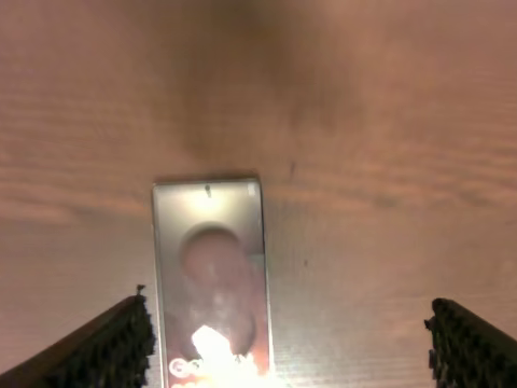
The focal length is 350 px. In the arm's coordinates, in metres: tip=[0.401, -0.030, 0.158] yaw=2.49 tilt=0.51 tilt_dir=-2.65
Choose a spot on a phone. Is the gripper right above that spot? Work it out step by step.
Phone: pixel (213, 300)
Spot straight below the gripper: (248, 239)
Gap right in the image ≈ -0.025 m
Gap up in the image ≈ -0.045 m
Image right, in the arm's axes = (cos(yaw), sin(yaw)) = (cos(2.49), sin(2.49)) = (-0.795, 0.606)
Image up, in the arm's axes = (-sin(yaw), cos(yaw)) = (-0.606, -0.795)
Move = gap right · image right + gap up · image up = -0.025 · (-0.795, 0.606) + (-0.045) · (-0.606, -0.795) = (0.047, 0.021) m
New position = tip + move = (0.401, -0.030) + (0.047, 0.021) = (0.448, -0.009) m
Length of the move = √(0.047² + 0.021²) = 0.051 m
Lined up (within 0.02 m)? 0.051 ≥ 0.02, so no
